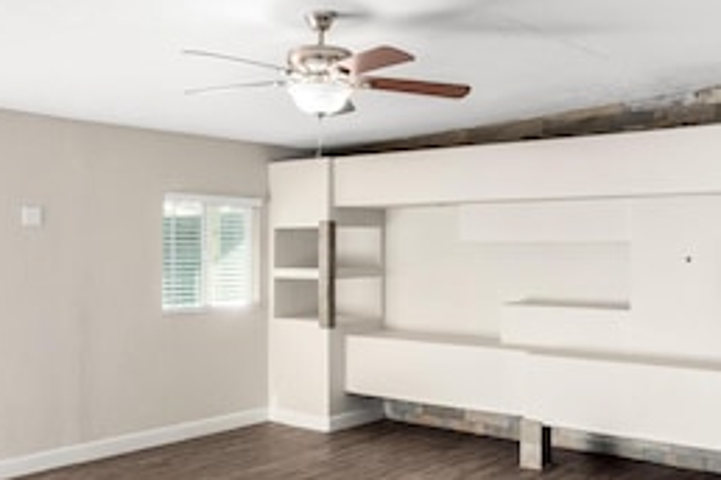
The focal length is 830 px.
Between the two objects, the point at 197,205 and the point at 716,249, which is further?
the point at 197,205

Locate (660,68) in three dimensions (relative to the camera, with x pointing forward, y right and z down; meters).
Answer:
(4.88, 1.80, -1.03)

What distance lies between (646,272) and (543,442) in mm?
1432

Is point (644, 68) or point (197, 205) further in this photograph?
point (197, 205)

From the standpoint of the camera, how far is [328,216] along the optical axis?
714cm

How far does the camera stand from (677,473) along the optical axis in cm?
571

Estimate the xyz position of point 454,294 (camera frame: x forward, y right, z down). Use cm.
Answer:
(710, 82, 46)

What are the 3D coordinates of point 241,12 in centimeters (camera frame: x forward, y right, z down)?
(357, -50, -98)

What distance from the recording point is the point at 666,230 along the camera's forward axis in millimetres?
5491

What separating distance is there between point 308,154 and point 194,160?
1229 millimetres

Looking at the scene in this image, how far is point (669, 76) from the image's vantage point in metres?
5.11

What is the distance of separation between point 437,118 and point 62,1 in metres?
3.52

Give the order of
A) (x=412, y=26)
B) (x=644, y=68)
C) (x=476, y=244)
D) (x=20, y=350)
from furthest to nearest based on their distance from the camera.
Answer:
1. (x=476, y=244)
2. (x=20, y=350)
3. (x=644, y=68)
4. (x=412, y=26)

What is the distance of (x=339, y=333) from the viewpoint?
7.22m

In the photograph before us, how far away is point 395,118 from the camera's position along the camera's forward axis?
250 inches

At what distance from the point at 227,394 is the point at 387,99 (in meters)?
3.08

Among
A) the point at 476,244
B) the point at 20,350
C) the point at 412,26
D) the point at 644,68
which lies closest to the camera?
the point at 412,26

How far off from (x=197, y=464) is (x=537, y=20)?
3.98 metres

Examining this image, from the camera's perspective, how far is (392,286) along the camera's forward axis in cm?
751

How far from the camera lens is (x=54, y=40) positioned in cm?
400

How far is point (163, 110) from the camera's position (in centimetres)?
576

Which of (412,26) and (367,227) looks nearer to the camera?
(412,26)

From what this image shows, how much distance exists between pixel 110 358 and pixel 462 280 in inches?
114
